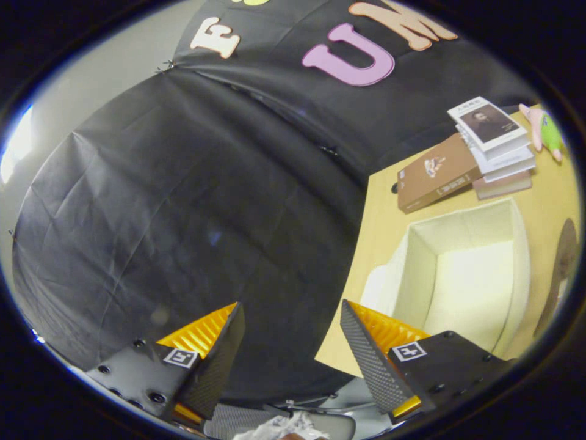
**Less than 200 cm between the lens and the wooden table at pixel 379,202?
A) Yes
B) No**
A) Yes

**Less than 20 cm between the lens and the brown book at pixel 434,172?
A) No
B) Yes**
A) No

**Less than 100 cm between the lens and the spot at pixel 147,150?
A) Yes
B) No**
A) Yes

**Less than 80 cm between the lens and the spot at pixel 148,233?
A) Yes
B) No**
A) Yes

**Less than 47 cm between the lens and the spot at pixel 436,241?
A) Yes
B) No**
A) Yes

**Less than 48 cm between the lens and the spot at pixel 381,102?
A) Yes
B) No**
B) No

